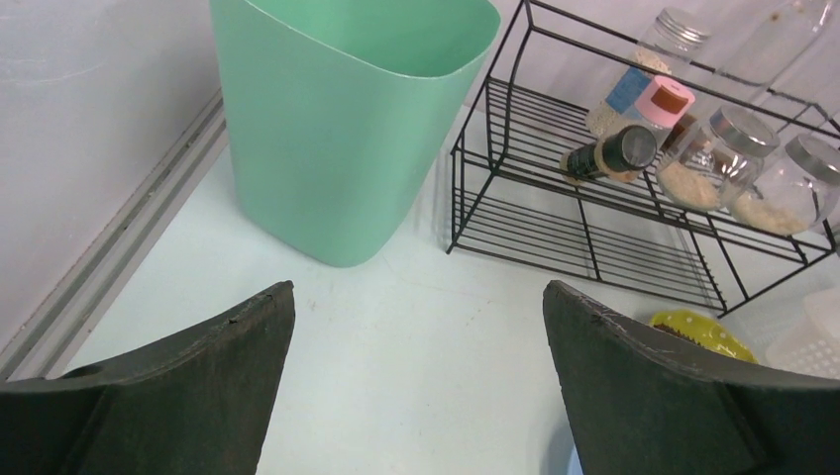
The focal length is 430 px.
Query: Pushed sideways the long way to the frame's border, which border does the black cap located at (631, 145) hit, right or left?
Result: left
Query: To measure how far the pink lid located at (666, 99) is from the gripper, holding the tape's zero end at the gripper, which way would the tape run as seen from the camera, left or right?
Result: right
